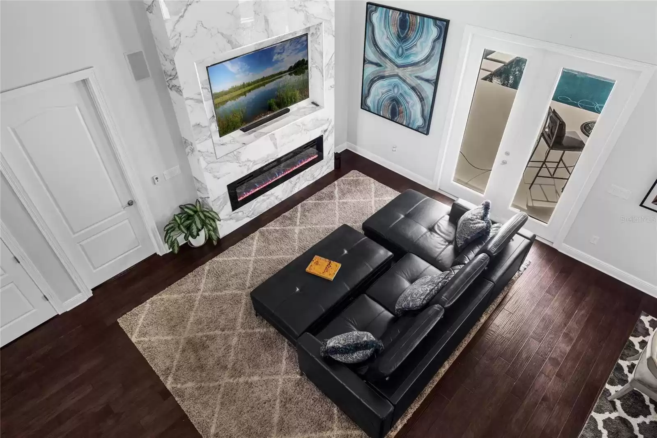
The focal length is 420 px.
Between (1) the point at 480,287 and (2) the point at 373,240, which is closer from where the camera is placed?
(1) the point at 480,287

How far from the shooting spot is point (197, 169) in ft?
16.0

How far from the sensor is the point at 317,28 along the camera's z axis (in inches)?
209

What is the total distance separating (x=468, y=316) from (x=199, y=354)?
2664mm

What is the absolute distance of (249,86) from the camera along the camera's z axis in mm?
5031

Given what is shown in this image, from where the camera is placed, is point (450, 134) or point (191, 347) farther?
point (450, 134)

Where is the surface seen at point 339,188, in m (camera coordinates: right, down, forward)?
(0.17, -0.46, 6.33)

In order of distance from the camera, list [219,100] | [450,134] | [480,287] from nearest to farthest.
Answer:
[480,287], [219,100], [450,134]

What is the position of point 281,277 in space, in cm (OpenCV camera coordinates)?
(-50, 62, 439)

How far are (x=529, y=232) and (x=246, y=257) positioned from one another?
333 centimetres

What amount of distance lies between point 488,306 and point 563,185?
2188 millimetres

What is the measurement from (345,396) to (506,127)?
3702 millimetres

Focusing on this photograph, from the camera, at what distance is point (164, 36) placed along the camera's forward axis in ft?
12.8

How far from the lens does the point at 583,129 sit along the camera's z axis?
4.59 meters

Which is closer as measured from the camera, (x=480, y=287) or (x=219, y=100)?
(x=480, y=287)

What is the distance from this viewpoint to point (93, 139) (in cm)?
418

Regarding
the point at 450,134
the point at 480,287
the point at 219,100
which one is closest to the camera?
the point at 480,287

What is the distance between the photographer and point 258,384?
401 centimetres

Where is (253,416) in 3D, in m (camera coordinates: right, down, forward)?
(-0.68, 1.79, 3.79)

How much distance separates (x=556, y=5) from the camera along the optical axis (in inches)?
163

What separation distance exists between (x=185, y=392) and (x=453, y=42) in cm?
488

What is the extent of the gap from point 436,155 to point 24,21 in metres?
4.85

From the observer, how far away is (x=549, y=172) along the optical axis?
5609 mm
